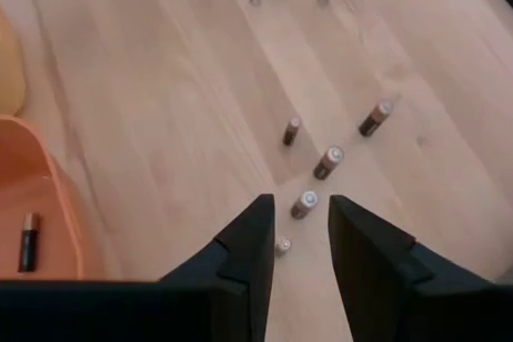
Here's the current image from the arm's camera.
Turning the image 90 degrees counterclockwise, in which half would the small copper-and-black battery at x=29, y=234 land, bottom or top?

Bottom

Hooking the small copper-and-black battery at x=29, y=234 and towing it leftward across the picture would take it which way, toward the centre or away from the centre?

Away from the centre

